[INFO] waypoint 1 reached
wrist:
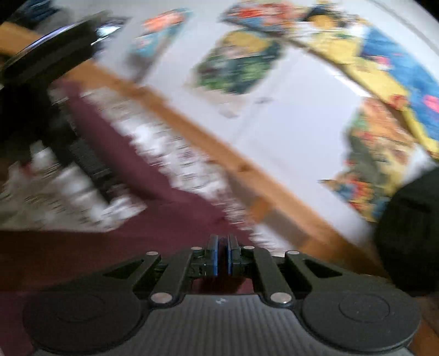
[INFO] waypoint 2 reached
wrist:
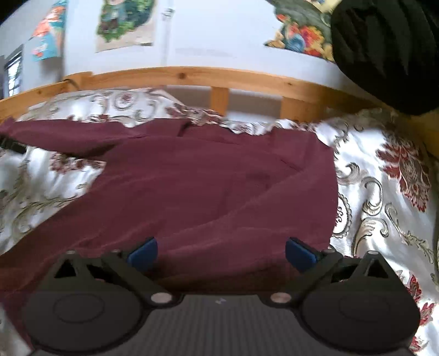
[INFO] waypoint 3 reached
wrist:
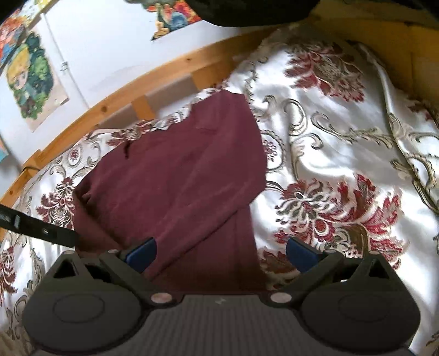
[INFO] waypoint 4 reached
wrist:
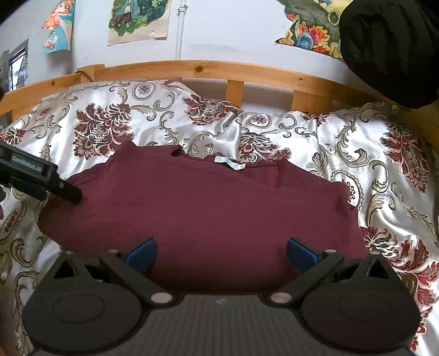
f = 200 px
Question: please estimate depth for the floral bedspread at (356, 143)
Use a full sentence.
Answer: The distance from the camera to the floral bedspread at (356, 143) is 35.8 cm.

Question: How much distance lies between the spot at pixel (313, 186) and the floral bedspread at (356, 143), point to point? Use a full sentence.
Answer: distance from the spot at pixel (313, 186) to the floral bedspread at (356, 143) is roughly 18.7 cm

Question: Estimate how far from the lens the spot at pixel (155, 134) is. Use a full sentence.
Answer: The spot at pixel (155, 134) has a depth from the camera of 44.1 cm.

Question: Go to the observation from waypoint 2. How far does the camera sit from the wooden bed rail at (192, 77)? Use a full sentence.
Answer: The camera sees the wooden bed rail at (192, 77) at a depth of 49.7 cm.

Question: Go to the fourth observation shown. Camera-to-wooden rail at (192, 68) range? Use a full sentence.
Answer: The z-distance from the camera to the wooden rail at (192, 68) is 52.1 cm.

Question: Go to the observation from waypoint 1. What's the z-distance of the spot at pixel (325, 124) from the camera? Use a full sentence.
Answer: The distance between the camera and the spot at pixel (325, 124) comes out to 55.1 cm.

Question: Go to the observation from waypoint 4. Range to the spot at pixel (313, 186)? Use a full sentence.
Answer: The distance between the camera and the spot at pixel (313, 186) comes out to 29.1 cm.

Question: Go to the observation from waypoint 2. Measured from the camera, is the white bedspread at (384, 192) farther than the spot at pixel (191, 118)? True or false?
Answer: False

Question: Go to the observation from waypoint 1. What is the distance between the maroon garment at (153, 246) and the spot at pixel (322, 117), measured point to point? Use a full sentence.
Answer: The distance from the maroon garment at (153, 246) to the spot at pixel (322, 117) is 58.4 cm.

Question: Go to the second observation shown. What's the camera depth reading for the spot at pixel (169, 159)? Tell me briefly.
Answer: The depth of the spot at pixel (169, 159) is 35.9 cm.

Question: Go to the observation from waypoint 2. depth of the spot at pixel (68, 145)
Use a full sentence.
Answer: From the lens, the spot at pixel (68, 145) is about 33.6 cm away.

